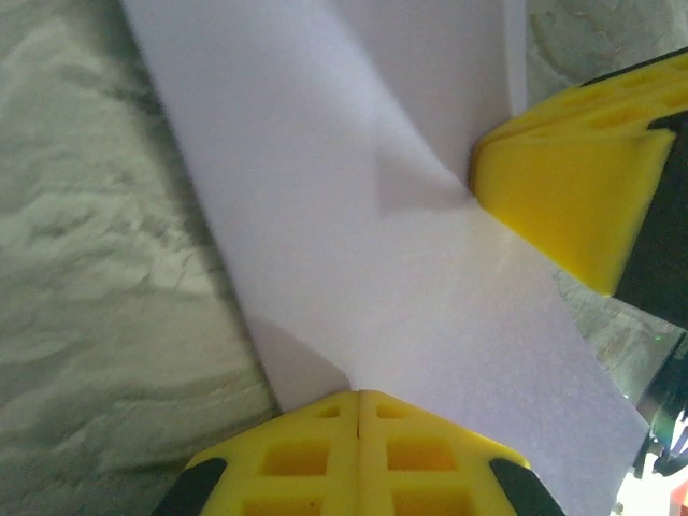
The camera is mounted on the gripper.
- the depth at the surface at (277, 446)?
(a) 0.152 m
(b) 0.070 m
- b
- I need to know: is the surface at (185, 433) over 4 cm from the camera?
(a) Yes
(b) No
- a
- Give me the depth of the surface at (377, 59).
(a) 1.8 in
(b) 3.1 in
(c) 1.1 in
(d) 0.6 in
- b
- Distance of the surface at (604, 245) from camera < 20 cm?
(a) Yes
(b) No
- a
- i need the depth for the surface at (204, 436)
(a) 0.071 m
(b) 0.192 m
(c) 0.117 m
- a
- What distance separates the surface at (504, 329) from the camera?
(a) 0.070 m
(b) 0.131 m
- b
